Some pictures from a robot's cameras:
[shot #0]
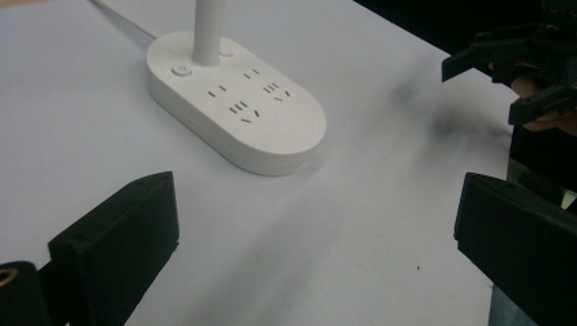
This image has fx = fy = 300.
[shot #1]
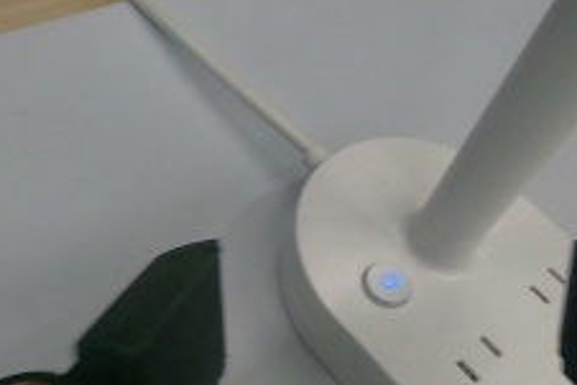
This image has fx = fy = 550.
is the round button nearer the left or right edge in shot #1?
right
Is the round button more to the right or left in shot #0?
left
